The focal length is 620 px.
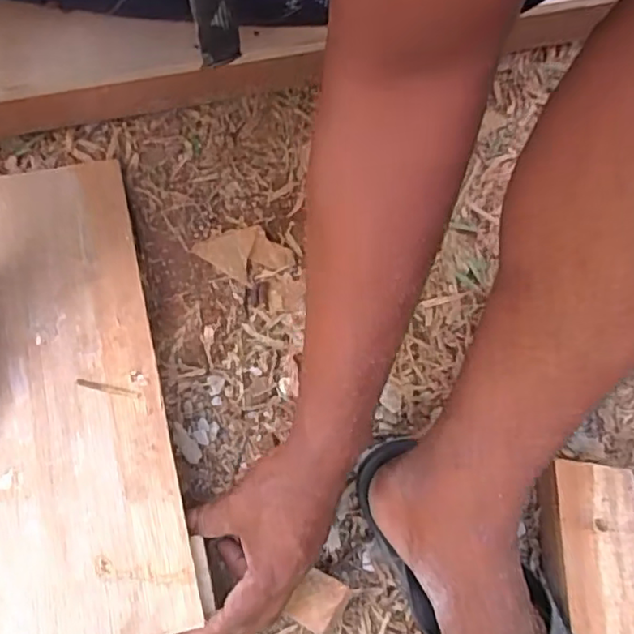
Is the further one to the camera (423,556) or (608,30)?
(423,556)

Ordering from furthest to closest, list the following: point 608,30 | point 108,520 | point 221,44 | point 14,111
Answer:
point 14,111
point 108,520
point 221,44
point 608,30

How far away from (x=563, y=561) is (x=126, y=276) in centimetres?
38.8

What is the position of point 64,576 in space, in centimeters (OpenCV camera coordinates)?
(-16.7, 17.1, 38.2)

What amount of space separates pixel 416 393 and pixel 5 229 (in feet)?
1.198

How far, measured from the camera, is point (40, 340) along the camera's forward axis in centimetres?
45.1

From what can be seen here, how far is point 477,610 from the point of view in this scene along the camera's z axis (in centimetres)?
37.1

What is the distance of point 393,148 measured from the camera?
0.294 m

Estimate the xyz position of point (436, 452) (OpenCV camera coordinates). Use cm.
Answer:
(7.3, 8.5, 38.6)

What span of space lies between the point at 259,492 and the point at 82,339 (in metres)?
0.186

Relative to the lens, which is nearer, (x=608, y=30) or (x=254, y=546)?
(x=608, y=30)

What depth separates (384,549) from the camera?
461 mm

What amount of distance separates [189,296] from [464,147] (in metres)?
0.285

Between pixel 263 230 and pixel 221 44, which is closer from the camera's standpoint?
pixel 221 44

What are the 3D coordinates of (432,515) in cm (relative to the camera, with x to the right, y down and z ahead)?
(7.0, 12.3, 38.3)

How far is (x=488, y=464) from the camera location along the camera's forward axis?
0.356 metres

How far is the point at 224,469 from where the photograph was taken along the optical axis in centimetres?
47.2

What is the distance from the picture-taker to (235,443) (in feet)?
1.582

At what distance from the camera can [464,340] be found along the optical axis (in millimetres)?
536

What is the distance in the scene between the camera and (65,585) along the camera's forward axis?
380 millimetres

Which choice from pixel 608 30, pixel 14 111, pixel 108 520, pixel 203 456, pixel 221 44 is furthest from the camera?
pixel 14 111

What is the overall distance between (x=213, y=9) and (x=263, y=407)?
0.289 meters

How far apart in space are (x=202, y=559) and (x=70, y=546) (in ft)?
0.294
